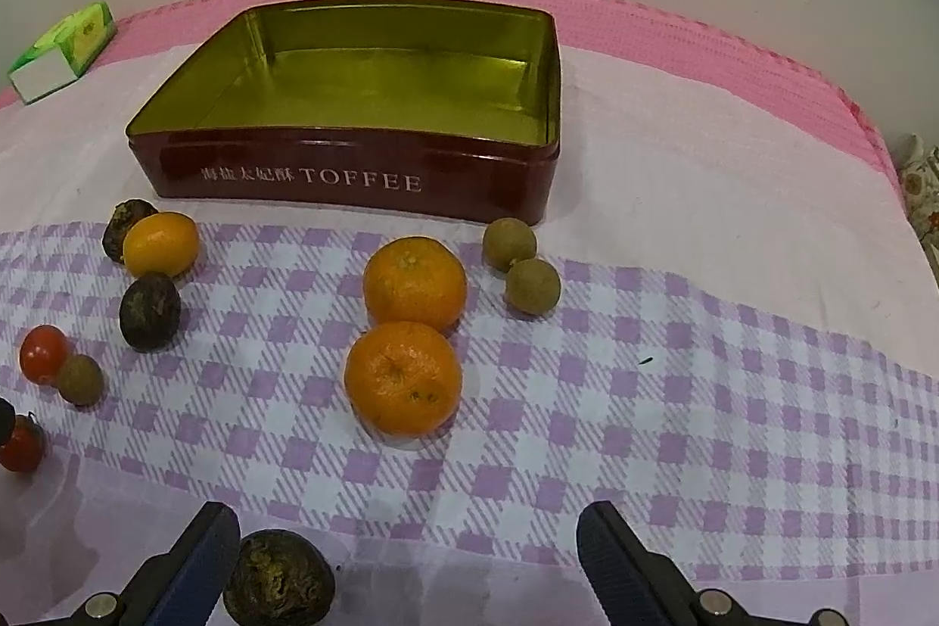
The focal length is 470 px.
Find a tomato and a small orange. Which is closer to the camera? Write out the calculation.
Tomato: pixel (44, 348), depth ≈ 18.2 cm
Small orange: pixel (402, 369), depth ≈ 15.8 cm
Comparison: 15.8 < 18.2
Answer: small orange
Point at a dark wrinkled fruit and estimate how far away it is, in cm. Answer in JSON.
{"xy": [280, 591], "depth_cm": 13.6}
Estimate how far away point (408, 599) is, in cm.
15.6
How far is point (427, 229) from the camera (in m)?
0.221
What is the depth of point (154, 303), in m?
0.187
